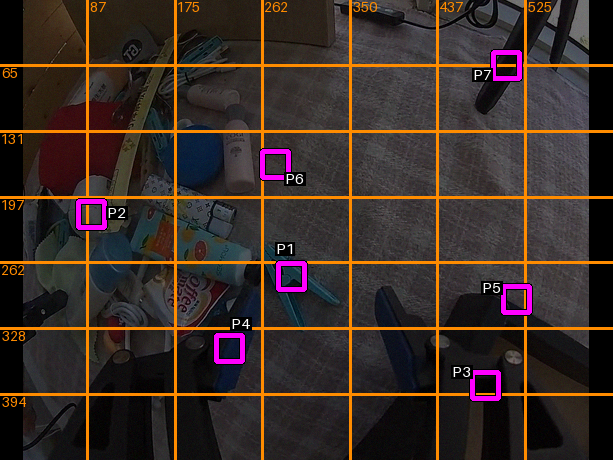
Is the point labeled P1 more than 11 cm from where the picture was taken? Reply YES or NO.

YES

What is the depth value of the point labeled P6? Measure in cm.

18.5 cm

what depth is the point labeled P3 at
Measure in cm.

6.0 cm

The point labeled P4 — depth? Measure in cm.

7.8 cm

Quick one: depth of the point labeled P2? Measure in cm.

15.9 cm

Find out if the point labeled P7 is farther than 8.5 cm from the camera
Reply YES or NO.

YES

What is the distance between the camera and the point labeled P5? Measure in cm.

13.2 cm

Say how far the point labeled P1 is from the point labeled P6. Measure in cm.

8.1 cm

